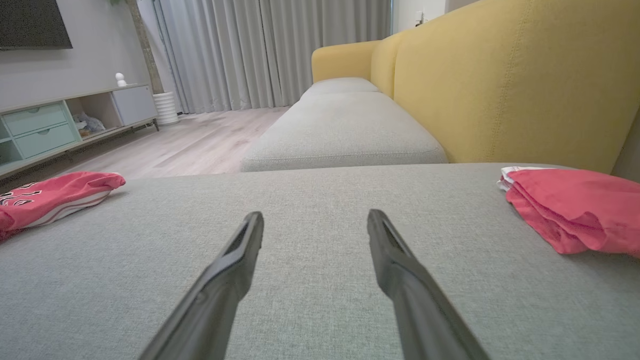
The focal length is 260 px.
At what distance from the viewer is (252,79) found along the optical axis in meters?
3.744

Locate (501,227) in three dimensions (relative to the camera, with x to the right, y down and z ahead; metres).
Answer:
(0.192, 0.051, 0.278)

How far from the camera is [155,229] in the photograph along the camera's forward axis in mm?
317

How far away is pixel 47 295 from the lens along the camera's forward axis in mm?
231

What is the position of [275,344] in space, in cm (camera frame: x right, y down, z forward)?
(-3.2, 11.9, 18.0)

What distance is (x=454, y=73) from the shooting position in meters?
0.736

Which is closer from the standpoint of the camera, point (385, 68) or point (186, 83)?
point (385, 68)

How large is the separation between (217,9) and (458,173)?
402.7 centimetres

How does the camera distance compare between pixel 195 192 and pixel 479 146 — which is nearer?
pixel 195 192

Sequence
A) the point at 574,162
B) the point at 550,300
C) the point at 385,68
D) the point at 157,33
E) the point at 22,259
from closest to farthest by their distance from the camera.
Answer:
1. the point at 550,300
2. the point at 22,259
3. the point at 574,162
4. the point at 385,68
5. the point at 157,33

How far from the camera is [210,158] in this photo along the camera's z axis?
6.093 ft

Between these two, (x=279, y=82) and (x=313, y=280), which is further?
(x=279, y=82)

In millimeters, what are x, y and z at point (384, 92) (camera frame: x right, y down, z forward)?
(432, -585, 1807)

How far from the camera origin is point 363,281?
0.728 ft

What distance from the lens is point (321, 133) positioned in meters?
0.769

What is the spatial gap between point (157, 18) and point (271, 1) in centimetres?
155.7

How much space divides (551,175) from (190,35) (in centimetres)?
429.9

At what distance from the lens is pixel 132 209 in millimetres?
374

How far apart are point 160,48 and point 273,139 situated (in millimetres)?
3863

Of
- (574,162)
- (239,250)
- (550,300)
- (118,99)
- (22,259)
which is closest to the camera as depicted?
(239,250)

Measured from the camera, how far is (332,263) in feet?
0.796

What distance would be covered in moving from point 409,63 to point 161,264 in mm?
1277

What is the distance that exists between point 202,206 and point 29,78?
277.1 centimetres
